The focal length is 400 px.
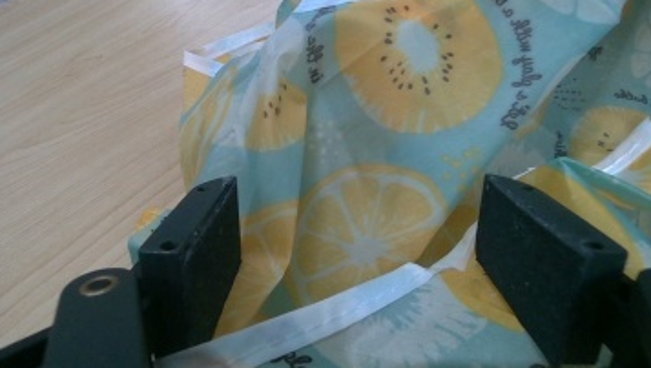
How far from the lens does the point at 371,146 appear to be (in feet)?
0.35

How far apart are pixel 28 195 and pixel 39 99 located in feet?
0.32

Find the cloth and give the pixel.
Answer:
(385, 144)

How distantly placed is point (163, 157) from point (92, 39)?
0.569 feet

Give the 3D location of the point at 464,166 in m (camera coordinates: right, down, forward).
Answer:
(0.035, -0.004, 0.100)

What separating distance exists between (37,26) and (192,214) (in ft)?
1.32

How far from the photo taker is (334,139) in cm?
10.5

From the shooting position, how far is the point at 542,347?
7.4 cm

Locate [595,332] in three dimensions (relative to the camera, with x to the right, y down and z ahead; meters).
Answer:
(0.046, 0.026, 0.069)

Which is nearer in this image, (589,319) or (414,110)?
(589,319)

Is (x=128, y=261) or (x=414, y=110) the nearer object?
(x=414, y=110)

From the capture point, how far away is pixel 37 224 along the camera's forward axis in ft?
0.74

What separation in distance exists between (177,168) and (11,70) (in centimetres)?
21.3

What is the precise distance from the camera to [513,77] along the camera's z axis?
0.356ft

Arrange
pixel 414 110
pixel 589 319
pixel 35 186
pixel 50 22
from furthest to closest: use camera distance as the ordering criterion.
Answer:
pixel 50 22 > pixel 35 186 > pixel 414 110 > pixel 589 319

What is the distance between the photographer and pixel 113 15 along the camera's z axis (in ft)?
1.16

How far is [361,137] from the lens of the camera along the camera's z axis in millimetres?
107

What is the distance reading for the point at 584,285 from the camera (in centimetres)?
6.7
